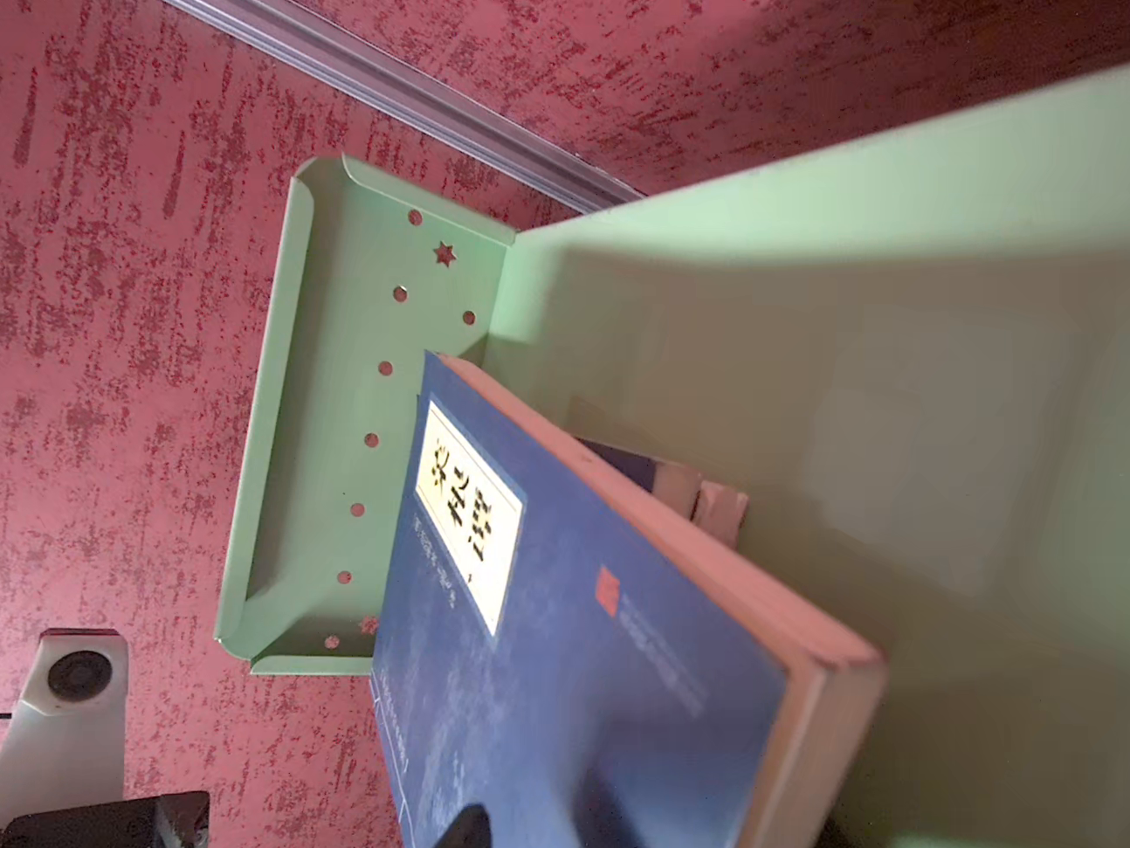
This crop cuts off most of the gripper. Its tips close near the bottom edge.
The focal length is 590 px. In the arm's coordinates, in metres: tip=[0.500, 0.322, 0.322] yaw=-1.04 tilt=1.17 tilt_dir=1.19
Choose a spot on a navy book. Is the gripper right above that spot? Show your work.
Navy book: pixel (615, 690)
Spot straight below the gripper: (624, 842)
Offset right in the picture ~ 0.012 m
Offset up in the picture ~ 0.021 m
Picture right, in the arm's axes = (cos(yaw), sin(yaw)) = (cos(-1.04), sin(-1.04)) = (0.506, -0.862)
Picture up, in the arm's axes = (-sin(yaw), cos(yaw)) = (0.862, 0.506)
Move = offset right * picture right + offset up * picture up = 0.012 * (0.506, -0.862) + 0.021 * (0.862, 0.506) = (0.024, 0.000) m
New position = tip + move = (0.500, 0.322) + (0.024, 0.000) = (0.524, 0.322) m
Distance to move = sqrt(0.024**2 + 0.000**2) = 0.024 m
Lined up (within 0.02 m)? 0.024 >= 0.02, so no
